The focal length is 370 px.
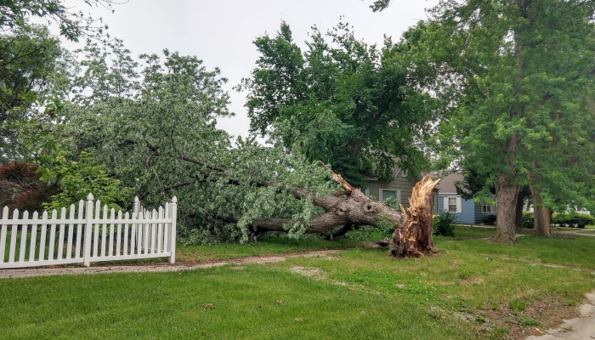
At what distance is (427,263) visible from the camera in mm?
8055

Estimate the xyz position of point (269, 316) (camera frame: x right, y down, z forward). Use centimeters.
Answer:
(-31, 165, 412)

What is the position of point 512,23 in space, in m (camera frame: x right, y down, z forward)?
(7.45, -5.07, 12.69)

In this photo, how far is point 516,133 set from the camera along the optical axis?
12508 millimetres

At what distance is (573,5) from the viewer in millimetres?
12086

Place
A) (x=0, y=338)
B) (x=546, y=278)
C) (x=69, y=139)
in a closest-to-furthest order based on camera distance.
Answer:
1. (x=0, y=338)
2. (x=546, y=278)
3. (x=69, y=139)

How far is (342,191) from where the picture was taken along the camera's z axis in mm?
11172

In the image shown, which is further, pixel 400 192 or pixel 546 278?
pixel 400 192

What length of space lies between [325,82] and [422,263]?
39.5 ft

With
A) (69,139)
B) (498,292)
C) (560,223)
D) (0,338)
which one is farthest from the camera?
(560,223)

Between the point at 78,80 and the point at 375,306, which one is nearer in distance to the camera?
the point at 375,306

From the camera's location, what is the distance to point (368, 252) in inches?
399

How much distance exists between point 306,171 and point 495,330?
730 cm

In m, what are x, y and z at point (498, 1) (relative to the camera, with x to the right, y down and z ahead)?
(7.48, -6.28, 13.65)

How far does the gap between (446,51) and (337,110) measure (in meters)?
5.02

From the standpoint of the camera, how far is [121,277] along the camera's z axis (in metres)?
5.75

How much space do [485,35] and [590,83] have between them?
3817 millimetres

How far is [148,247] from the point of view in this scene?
7.33 meters

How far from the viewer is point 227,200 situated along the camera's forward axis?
10898 mm

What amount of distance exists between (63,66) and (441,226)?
20908mm

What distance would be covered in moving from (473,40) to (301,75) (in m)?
7.71

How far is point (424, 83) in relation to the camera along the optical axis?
56.7ft

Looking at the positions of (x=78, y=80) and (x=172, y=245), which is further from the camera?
(x=78, y=80)
